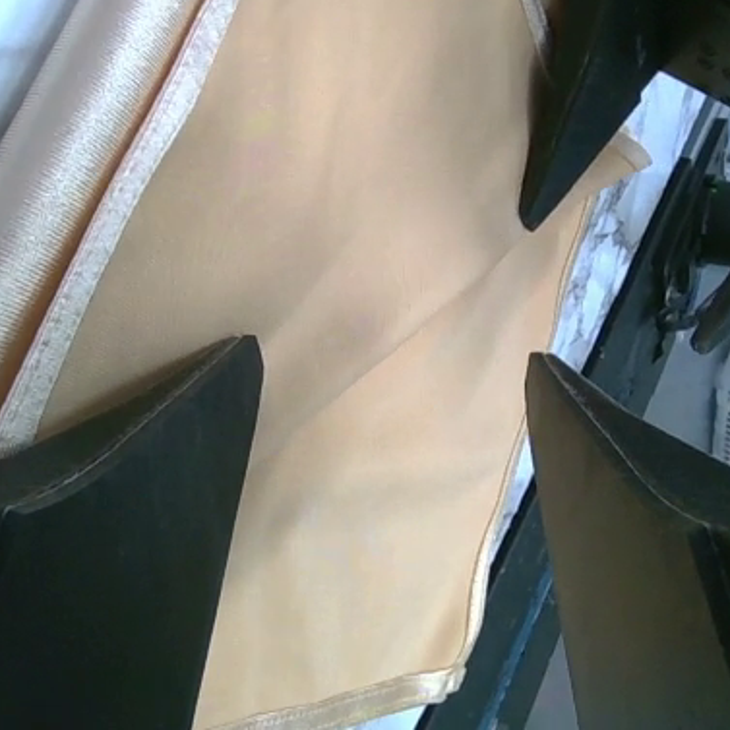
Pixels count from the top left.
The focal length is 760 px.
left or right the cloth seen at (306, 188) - Left
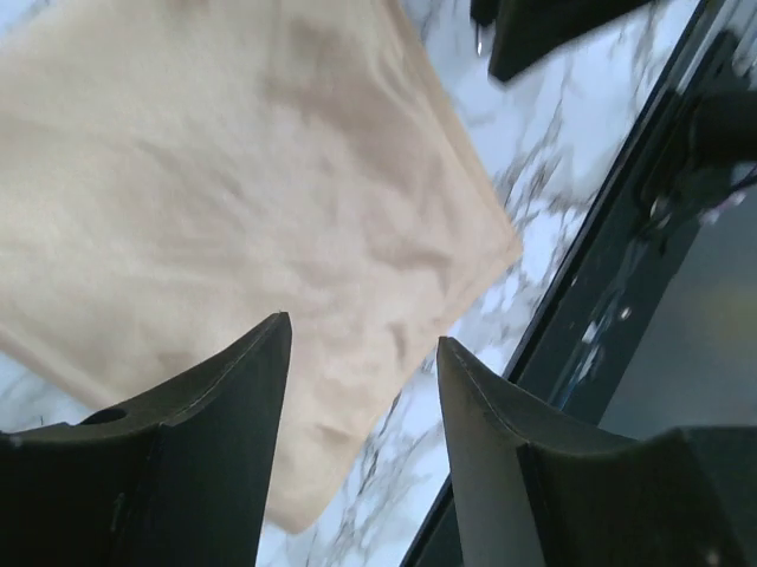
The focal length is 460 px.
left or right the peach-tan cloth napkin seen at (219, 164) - Left
